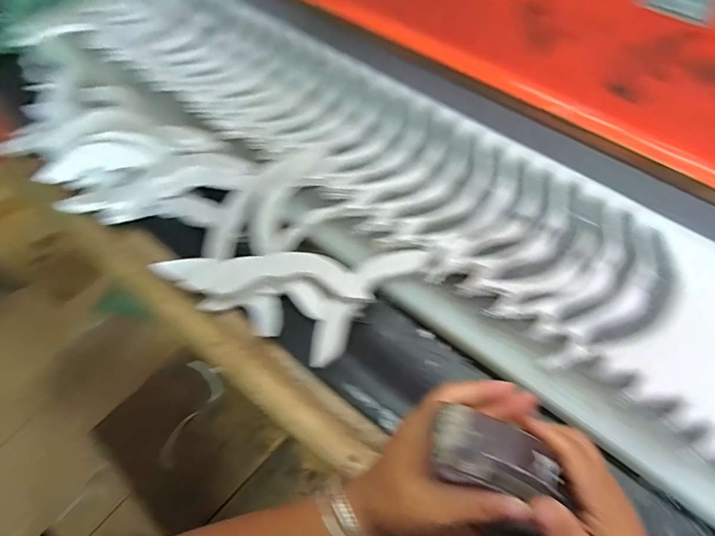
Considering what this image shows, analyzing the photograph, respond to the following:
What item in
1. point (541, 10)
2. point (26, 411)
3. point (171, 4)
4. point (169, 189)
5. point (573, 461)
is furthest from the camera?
point (26, 411)

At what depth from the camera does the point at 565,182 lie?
1.793ft

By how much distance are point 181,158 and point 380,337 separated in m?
0.393

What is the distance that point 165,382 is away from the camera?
58.69 inches

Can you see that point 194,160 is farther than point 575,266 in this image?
Yes

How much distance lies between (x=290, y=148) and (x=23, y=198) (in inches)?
49.14

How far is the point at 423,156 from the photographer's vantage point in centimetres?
60.8

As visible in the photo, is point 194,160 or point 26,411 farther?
point 26,411

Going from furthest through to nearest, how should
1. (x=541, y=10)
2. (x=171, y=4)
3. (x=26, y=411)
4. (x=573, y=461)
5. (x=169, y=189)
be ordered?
(x=26, y=411), (x=171, y=4), (x=169, y=189), (x=541, y=10), (x=573, y=461)

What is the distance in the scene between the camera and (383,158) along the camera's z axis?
2.028ft

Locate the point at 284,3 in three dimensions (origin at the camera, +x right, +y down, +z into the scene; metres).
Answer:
(-0.124, -0.482, 0.854)

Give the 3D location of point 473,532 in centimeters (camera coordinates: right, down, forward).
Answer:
(10.7, 24.4, 36.4)

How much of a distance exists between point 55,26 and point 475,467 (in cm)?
102.9

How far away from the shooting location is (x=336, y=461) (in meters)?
0.417

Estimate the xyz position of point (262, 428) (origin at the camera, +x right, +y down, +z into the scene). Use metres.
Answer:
(-0.291, 0.513, 1.363)

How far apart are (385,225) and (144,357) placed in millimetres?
1377

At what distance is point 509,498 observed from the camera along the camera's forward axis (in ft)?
0.839

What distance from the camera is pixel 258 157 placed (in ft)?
2.152

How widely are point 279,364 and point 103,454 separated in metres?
1.258

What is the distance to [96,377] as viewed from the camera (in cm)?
160.5

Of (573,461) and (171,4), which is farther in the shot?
(171,4)

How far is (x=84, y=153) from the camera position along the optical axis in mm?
672

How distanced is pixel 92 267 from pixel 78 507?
0.874 metres
